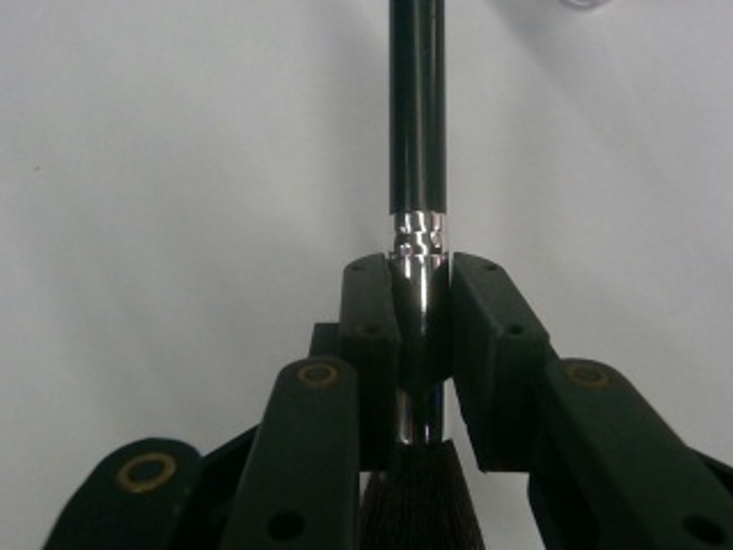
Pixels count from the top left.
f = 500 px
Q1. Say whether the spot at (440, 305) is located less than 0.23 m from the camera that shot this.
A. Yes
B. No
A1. A

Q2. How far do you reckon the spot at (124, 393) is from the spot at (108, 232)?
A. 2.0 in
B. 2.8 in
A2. A

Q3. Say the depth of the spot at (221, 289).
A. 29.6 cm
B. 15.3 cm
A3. B

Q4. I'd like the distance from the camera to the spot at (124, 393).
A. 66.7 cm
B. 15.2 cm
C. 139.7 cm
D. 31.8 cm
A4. B

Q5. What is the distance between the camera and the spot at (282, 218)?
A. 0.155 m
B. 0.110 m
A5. A

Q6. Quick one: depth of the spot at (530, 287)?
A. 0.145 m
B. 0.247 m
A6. A

